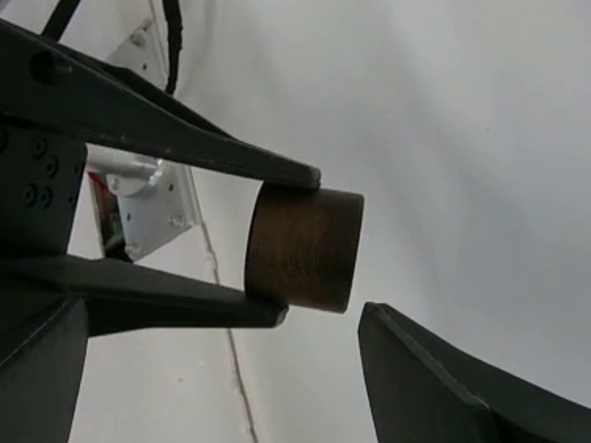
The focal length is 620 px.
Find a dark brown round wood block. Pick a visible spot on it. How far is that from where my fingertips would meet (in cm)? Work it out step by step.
Where the fingertips would meet: pixel (217, 317), depth ≈ 14.9 cm
Dark brown round wood block: pixel (304, 231), depth ≈ 16.9 cm
Forward = object depth − fingertip depth = 16.9 − 14.9 = 2.0 cm
Right of the fingertips ≈ 2.3 cm
Down from the fingertips ≈ -2.0 cm
Straight-line distance = √(forward² + right² + down²) = √(2.0² + 2.3² + (-2.0)²) = 3.6 cm
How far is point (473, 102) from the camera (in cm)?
34.5
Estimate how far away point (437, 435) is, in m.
0.10
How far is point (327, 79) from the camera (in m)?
0.42
